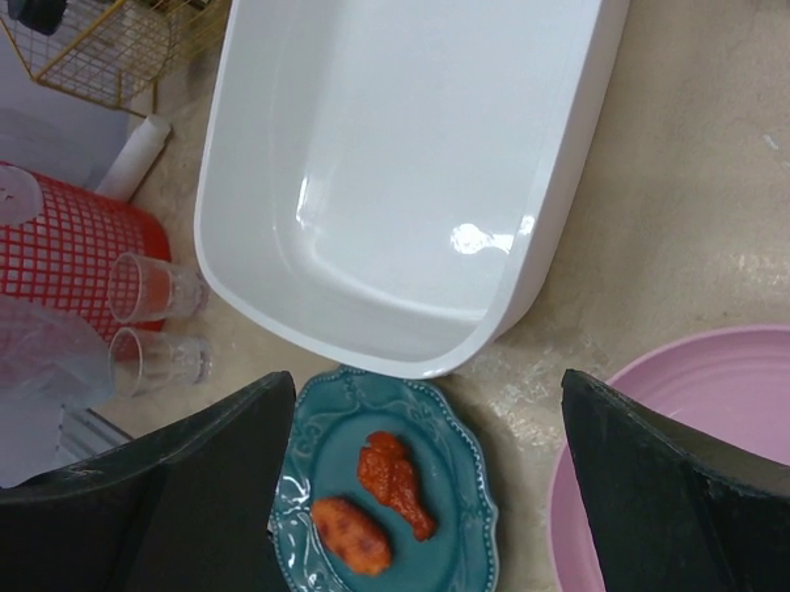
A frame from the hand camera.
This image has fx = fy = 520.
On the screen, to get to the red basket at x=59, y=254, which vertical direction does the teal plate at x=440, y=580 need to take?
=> Up
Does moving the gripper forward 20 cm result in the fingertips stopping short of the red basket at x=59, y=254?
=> Yes
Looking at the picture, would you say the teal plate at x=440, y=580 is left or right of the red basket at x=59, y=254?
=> Right
